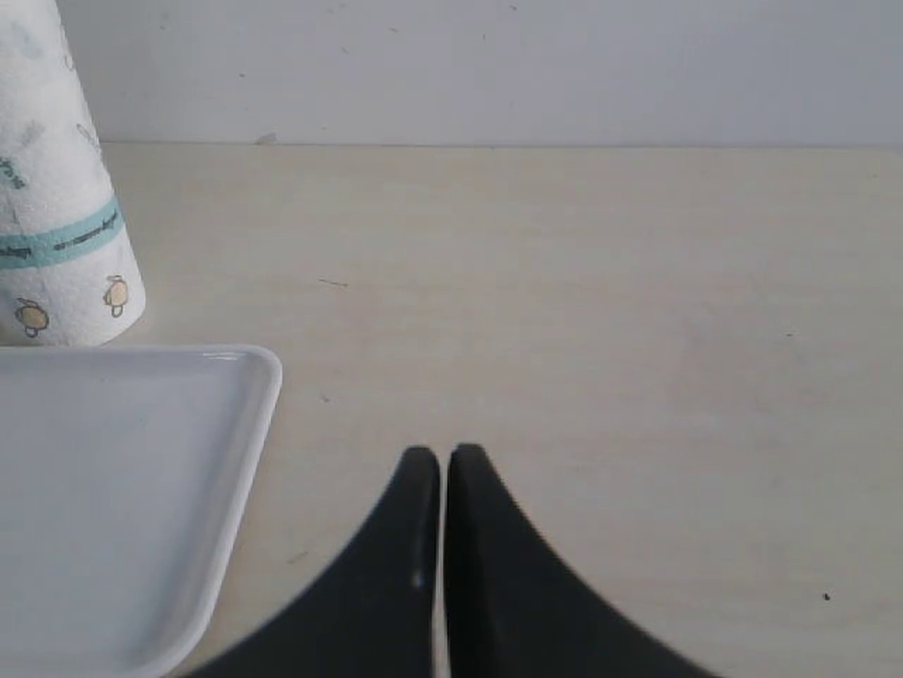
As seen from the camera, a string stretched from the gripper to the roll would run in which direction, right or left?
A) right
B) left
-> B)
Which image half, right or left, should the arm drop a lid in so it is on the other side from the roll?
A) right
B) left
-> A)
